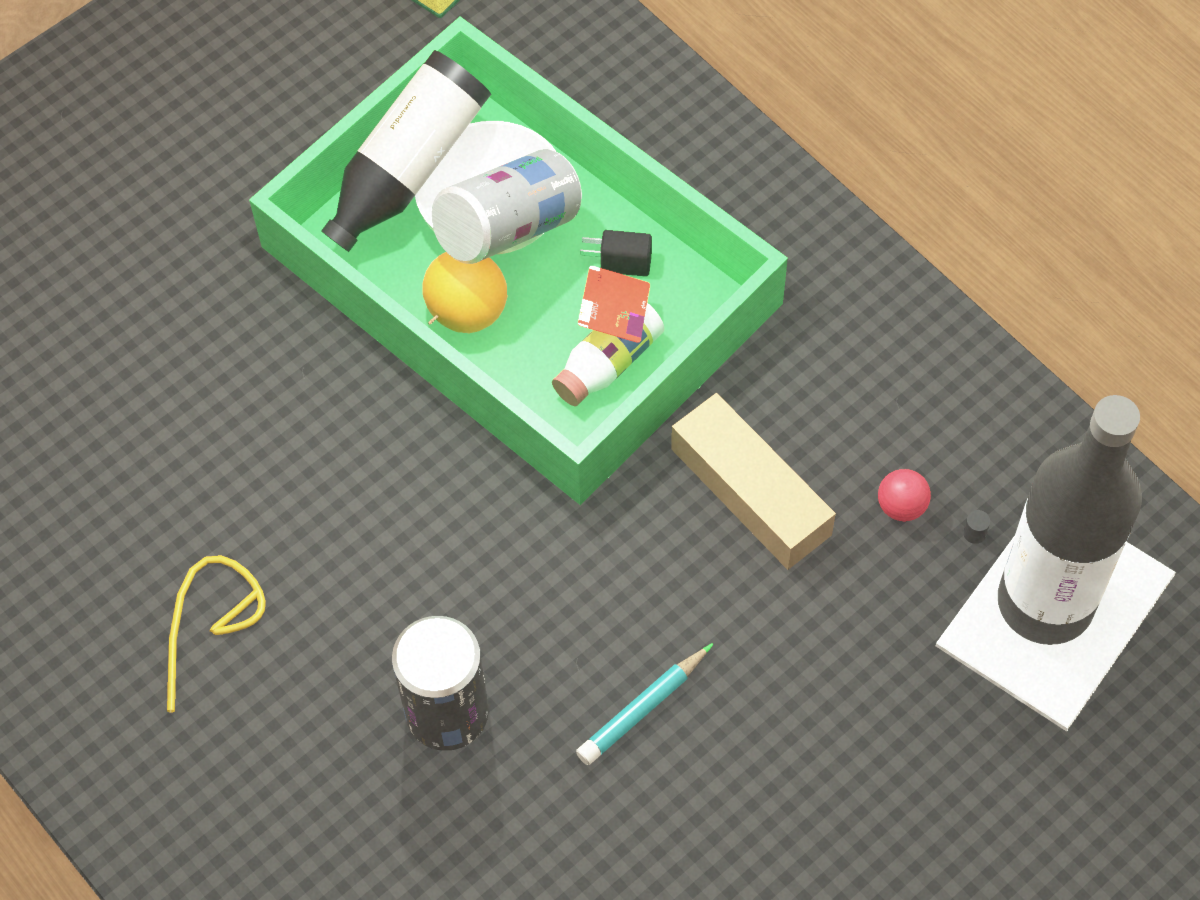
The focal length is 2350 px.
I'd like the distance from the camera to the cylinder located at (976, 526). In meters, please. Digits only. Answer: 1.90
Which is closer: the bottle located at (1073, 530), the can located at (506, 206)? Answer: bottle
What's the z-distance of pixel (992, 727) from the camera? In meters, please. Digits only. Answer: 1.85
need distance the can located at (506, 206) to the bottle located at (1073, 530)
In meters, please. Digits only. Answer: 0.56
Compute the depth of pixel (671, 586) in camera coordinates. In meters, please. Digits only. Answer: 1.91
